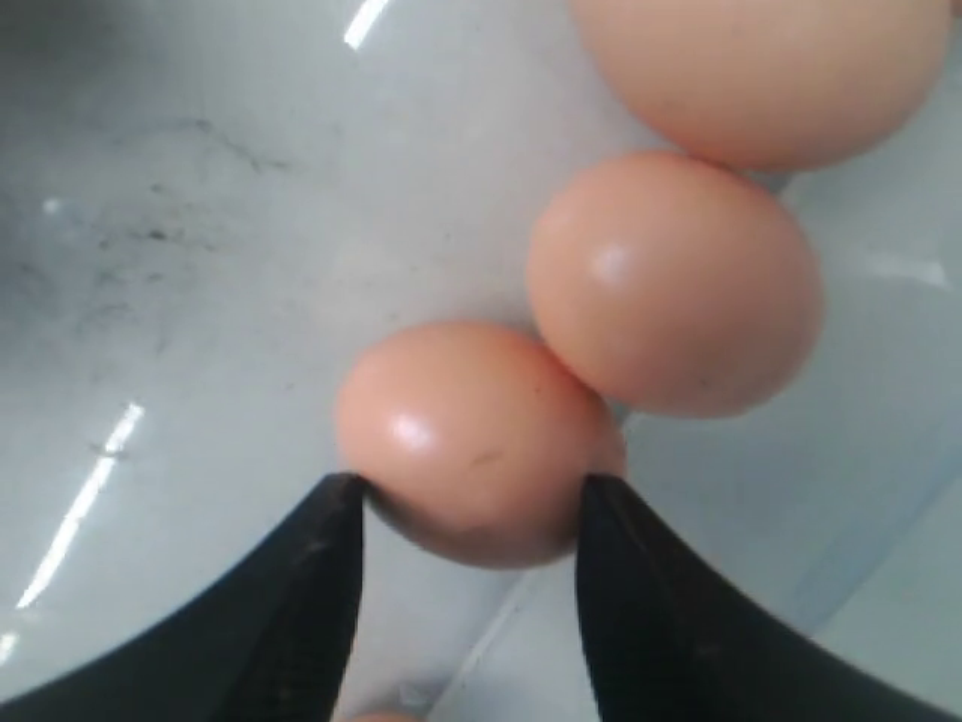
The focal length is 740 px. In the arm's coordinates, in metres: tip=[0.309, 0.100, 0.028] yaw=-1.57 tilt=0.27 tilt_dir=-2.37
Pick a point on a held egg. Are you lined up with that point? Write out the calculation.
Held egg: at (469, 436)
Spot straight below the gripper: (475, 526)
Error right in the picture ≈ -0.001 m
Error up in the picture ≈ 0.017 m
Picture right, in the arm's axes = (cos(yaw), sin(yaw)) = (cos(-1.57), sin(-1.57)) = (0.001, -1.000)
Picture up, in the arm's axes = (-sin(yaw), cos(yaw)) = (1.000, 0.001)
Move = error right × picture right + error up × picture up = -0.001 × (0.001, -1.000) + 0.017 × (1.000, 0.001) = (0.017, 0.001) m
Target = tip + move = (0.309, 0.100) + (0.017, 0.001) = (0.326, 0.101) m
Distance to move = √(0.017² + 0.001²) = 0.017 m
Lined up (within 0.02 m)? 0.017 < 0.02, so yes
